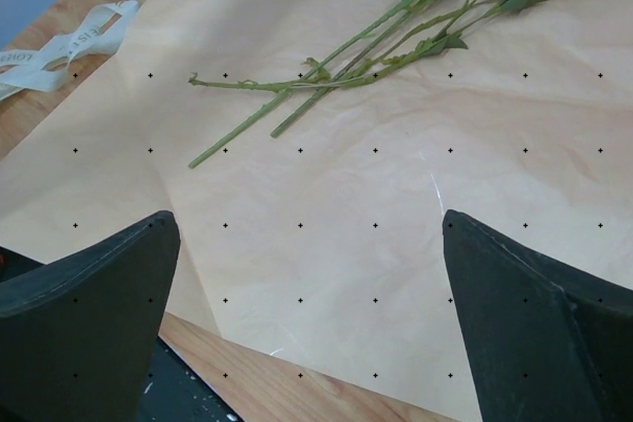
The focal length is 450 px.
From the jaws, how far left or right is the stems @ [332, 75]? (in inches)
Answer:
1.0 inches to the right
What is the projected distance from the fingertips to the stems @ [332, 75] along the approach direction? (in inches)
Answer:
10.5 inches
